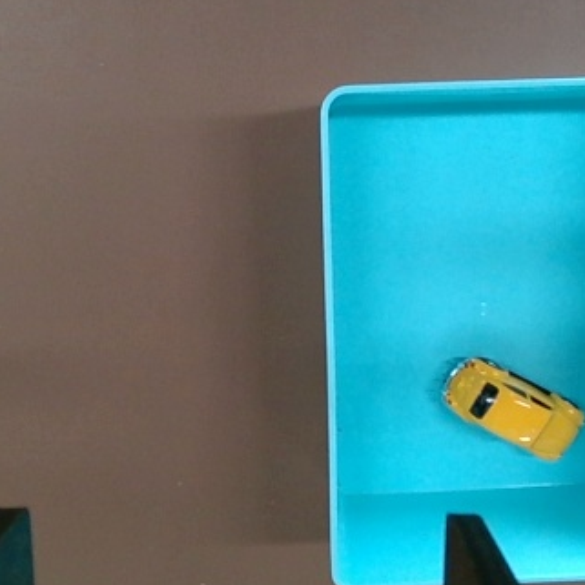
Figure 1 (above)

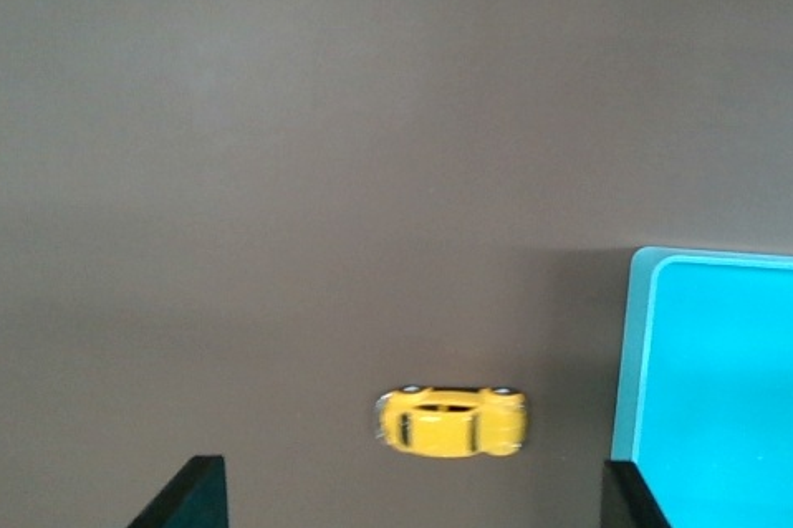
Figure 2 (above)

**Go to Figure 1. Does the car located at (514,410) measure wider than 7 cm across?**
no

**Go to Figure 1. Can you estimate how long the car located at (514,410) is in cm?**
9.9

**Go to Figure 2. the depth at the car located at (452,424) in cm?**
46.3

